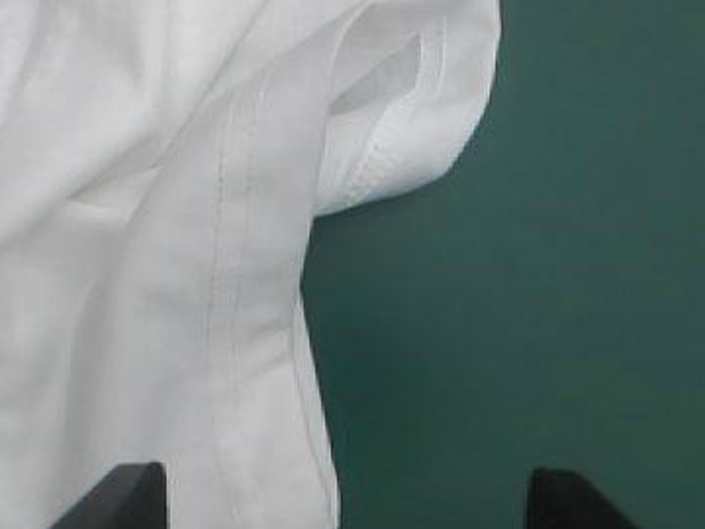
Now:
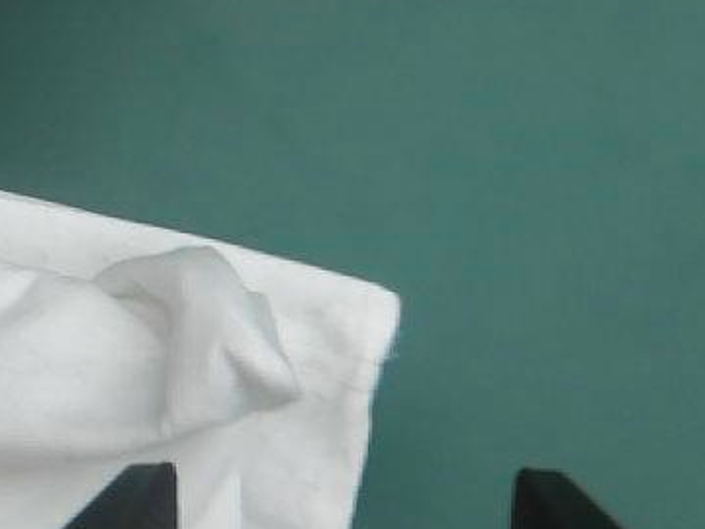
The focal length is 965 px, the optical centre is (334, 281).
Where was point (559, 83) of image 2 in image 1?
out of view
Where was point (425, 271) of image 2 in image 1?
out of view
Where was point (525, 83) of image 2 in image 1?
out of view
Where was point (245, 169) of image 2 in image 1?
out of view
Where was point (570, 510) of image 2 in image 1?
on the gripper
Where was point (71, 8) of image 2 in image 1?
out of view
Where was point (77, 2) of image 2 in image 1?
out of view
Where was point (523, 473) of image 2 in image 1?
on the gripper
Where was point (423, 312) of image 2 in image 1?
out of view
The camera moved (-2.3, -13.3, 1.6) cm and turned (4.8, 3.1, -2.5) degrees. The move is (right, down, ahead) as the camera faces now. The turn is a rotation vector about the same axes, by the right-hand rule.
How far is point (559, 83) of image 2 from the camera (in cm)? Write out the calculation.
Same point in image 1: out of view, so can't triangulate
Depth: about 24.1 cm
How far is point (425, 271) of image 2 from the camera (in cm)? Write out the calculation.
Same point in image 1: out of view, so can't triangulate
Depth: about 23.5 cm
